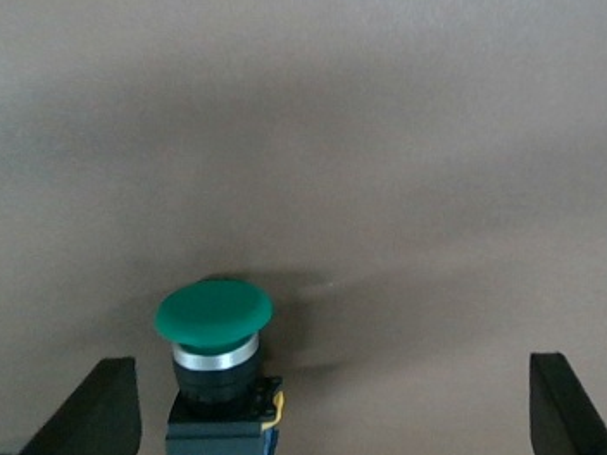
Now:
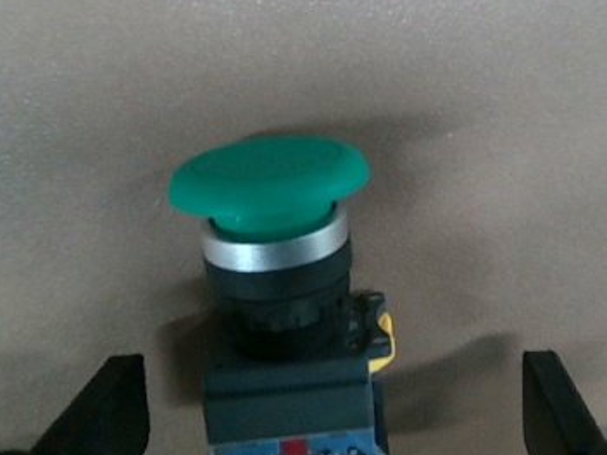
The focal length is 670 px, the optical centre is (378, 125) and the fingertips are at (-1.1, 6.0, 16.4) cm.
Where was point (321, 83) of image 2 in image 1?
[254, 243]
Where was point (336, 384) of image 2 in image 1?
[242, 436]
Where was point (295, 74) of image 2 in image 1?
[238, 236]
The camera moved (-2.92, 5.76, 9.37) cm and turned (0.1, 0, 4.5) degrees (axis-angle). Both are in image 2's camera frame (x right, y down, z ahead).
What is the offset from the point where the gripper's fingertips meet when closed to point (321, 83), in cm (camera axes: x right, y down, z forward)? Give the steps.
Same point in image 1: (254, 243)
Lens distortion: small
Corrected for the turn = (254, 243) rotated by (-0.1, 0, -4.5) degrees = (264, 254)
Shift in y = 254 - 83 = 171 px
Pixels from centre = 254 - 125 = 129 px
Depth = (focal length * move down - pixels from centre * move ahead) / shift = (670 * 5.76 - 129 * 9.37) / 171 = (3859.2 - 1208.73) / 171 = 2650.47 / 171 = 15.5 cm
Right of the camera = (x - centre x) * depth / focal length = (321 - 378) * 15.5 / 670 = -1.3 cm
Down from the camera = (y - centre y) * depth / focal length = (83 - 125) * 15.5 / 670 = -1.0 cm
Offset = (right, down, depth) - fingertips = (-1.3, -1.0, 15.5) - (-1.1, 6.0, 16.4) = (-0.2, -7.0, -0.9) cm
Between the fingers? no
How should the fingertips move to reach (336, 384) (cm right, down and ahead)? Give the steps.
Same point in image 1: (242, 436)
Lens distortion: small
Corrected for the turn = (242, 436) rotated by (-0.1, 0, -4.5) degrees = (267, 447)
Shift in x = 267 - 336 = -69 px
Pixels from centre = 267 - 378 = -111 px
Depth = (focal length * move right - pixels from centre * move ahead) / shift = (670 * (-2.92) - (-111) * 9.37) / (-69) = (-1956.4 - (-1040.07)) / (-69) = -916.33 / (-69) = 13.3 cm
Right of the camera = (x - centre x) * depth / focal length = (336 - 378) * 13.3 / 670 = -0.8 cm
Down from the camera = (y - centre y) * depth / focal length = (384 - 125) * 13.3 / 670 = 5.1 cm
Offset = (right, down, depth) - fingertips = (-0.8, 5.1, 13.3) - (-1.1, 6.0, 16.4) = (0.3, -0.9, -3.1) cm
Between the fingers? maybe
